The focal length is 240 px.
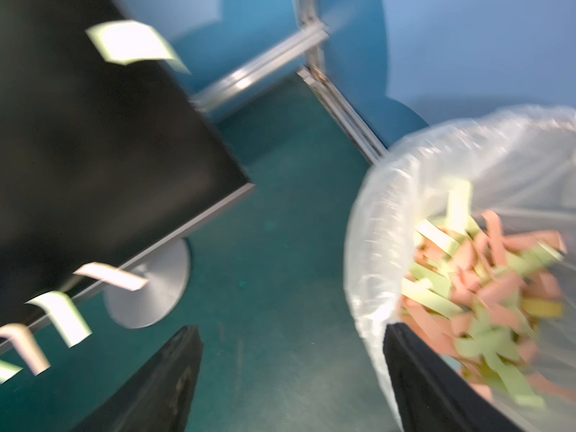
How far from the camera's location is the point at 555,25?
0.567ft

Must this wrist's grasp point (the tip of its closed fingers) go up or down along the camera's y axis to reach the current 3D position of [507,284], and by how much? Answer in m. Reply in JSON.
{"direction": "down", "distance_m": 0.028}

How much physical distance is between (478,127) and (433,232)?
137 millimetres

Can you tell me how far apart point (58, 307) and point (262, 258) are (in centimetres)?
29.9

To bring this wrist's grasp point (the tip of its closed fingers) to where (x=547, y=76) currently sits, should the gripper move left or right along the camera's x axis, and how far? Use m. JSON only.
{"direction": "right", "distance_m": 0.212}

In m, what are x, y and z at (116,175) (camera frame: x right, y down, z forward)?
(-0.162, -0.036, 0.227)

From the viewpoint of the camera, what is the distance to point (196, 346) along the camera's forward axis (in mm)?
100

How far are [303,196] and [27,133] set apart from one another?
1.322ft

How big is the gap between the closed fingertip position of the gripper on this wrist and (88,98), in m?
0.21

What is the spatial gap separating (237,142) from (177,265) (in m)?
0.30

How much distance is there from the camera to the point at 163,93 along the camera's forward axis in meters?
0.19

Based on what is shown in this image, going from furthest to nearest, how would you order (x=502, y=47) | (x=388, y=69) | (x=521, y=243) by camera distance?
(x=388, y=69)
(x=521, y=243)
(x=502, y=47)

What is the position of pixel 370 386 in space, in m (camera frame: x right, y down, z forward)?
(0.130, 0.247, 0.390)

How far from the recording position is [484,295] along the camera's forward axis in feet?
0.96

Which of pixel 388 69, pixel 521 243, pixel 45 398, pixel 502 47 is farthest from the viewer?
pixel 45 398

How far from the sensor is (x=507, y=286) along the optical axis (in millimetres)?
288

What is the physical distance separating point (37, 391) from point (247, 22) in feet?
2.71

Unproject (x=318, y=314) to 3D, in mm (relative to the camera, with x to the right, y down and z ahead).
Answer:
(55, 160, 435)

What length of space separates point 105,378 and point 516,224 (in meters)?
0.72

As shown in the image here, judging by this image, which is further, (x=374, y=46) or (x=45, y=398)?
(x=45, y=398)

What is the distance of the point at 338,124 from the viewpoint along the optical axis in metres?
0.55

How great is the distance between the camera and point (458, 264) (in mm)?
311

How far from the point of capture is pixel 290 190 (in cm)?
52.0

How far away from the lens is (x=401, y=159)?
216 mm

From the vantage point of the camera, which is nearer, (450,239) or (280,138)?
(450,239)

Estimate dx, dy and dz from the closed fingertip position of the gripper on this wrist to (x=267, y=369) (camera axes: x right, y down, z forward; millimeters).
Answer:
(-36, 198, 331)

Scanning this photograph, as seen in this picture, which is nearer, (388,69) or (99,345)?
(388,69)
